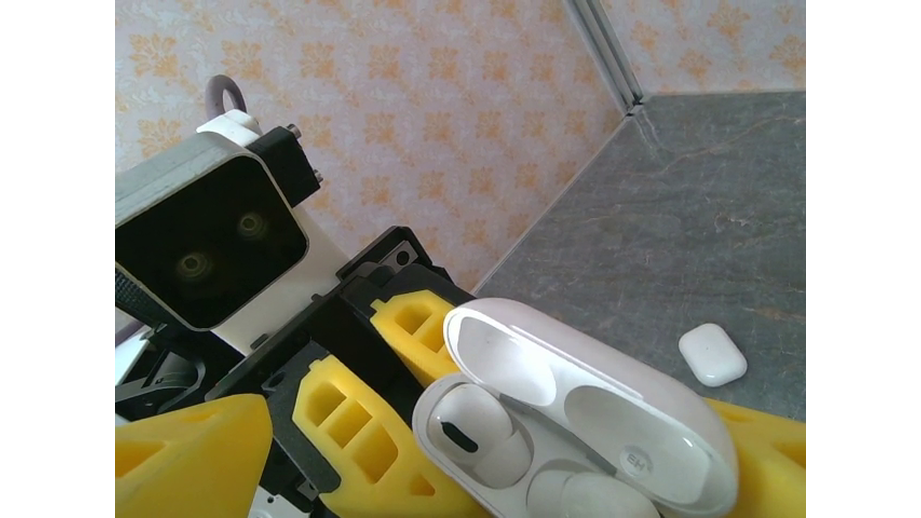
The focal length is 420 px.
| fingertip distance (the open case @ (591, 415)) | 0.028 m |
